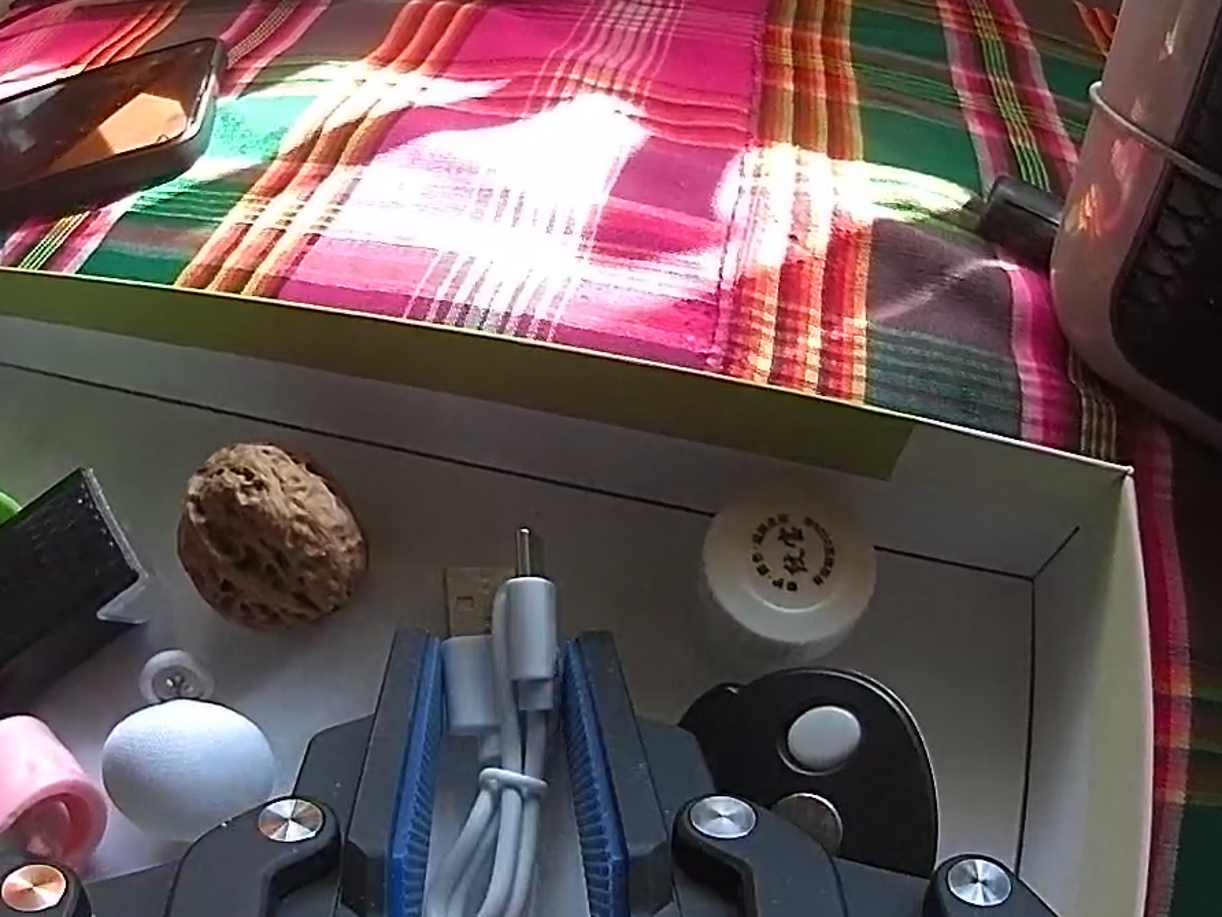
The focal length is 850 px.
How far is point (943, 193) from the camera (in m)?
0.20
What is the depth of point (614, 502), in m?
0.14
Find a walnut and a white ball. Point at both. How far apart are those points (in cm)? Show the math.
Walnut: at (274, 550), depth: about 12.2 cm
White ball: at (182, 766), depth: about 10.4 cm
Difference across the image: about 3.0 cm
Depth difference = 12.2 - 10.4 = 1.8 cm
Straight-line distance = sqrt(difference across the image^2 + depth difference^2) = sqrt(3.0^2 + 1.8^2) = 3.5 cm
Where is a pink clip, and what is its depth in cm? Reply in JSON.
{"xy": [15, 784], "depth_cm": 10.4}
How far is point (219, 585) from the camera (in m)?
0.12
